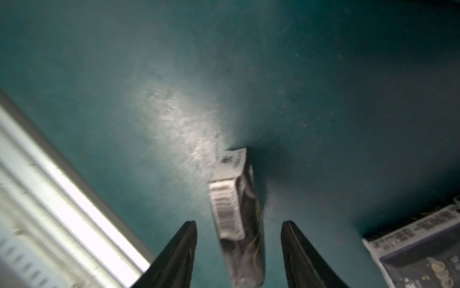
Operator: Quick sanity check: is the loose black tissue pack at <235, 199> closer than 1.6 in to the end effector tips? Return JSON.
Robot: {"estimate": true}
